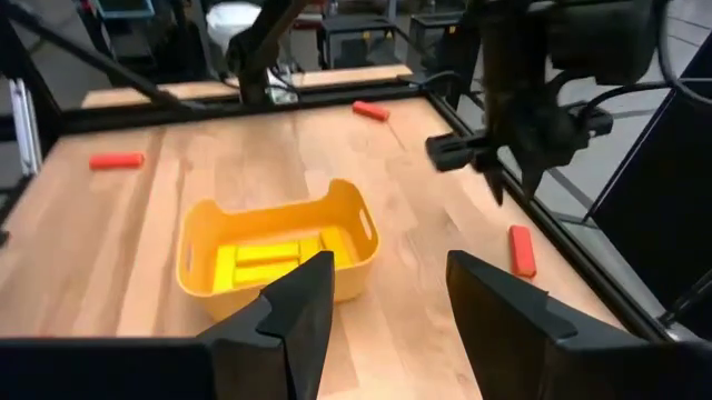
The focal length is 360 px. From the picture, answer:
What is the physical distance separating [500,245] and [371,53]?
7.250 ft

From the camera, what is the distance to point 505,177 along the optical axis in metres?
0.56

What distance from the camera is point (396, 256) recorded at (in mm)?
457

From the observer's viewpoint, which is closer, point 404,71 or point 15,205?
point 15,205

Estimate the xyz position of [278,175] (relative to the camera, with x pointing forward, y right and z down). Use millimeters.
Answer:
(577, -127, -43)

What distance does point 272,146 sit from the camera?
2.099ft

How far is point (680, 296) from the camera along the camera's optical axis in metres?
1.23

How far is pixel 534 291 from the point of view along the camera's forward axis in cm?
7.6

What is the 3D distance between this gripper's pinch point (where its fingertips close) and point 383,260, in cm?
34.7

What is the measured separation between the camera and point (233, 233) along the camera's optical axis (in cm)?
45.2

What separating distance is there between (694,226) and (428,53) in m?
1.80

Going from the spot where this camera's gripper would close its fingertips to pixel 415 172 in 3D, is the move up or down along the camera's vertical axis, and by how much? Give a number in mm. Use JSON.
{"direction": "up", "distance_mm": 65}

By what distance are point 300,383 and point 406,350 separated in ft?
1.06

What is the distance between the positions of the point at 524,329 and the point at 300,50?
3361 millimetres

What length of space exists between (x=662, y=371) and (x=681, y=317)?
166.3 cm

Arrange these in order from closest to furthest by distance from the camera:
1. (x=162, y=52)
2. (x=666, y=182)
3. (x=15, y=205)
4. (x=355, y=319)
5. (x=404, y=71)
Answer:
(x=355, y=319) < (x=15, y=205) < (x=404, y=71) < (x=666, y=182) < (x=162, y=52)

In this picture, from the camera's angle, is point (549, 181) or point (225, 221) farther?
point (549, 181)

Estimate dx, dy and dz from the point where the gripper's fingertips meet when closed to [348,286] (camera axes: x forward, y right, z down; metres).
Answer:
(0.267, -0.020, 0.070)

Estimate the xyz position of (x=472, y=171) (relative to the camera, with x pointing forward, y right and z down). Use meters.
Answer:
(0.592, 0.190, -0.049)

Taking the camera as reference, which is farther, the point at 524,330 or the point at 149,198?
the point at 149,198

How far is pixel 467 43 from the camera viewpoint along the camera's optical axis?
2.46 metres

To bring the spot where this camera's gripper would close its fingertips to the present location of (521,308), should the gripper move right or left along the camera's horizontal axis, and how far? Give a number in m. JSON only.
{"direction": "right", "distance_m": 0.021}

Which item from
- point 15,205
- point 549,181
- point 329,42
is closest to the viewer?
point 15,205

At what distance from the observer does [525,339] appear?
6.5 cm

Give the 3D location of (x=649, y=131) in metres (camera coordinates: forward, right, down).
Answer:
(1.331, 1.094, -0.262)

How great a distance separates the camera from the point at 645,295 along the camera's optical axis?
1.34m

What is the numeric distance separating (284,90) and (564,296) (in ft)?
2.03
